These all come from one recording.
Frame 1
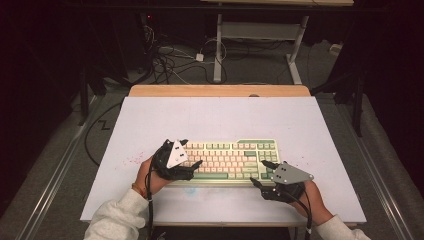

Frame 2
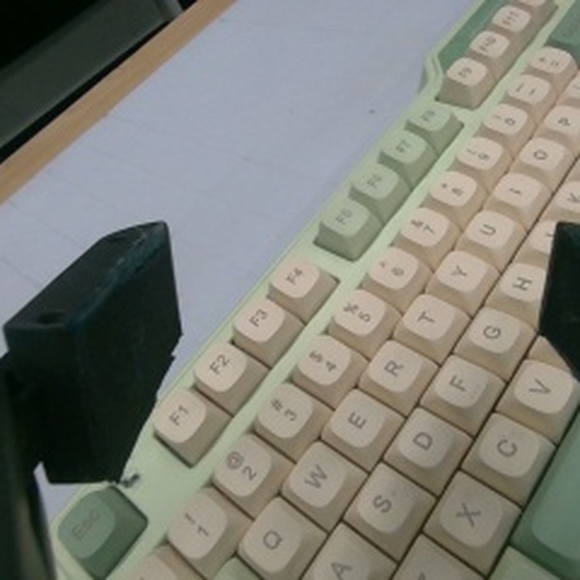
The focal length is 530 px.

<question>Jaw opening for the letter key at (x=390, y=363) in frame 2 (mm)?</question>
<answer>17</answer>
